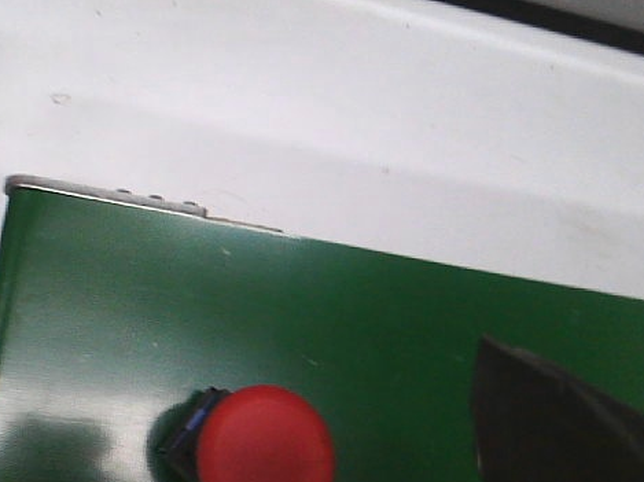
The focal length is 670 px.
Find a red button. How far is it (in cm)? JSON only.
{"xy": [267, 453], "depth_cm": 16.5}
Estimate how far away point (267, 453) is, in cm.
16.5
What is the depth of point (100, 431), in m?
0.245
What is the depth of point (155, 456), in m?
0.246
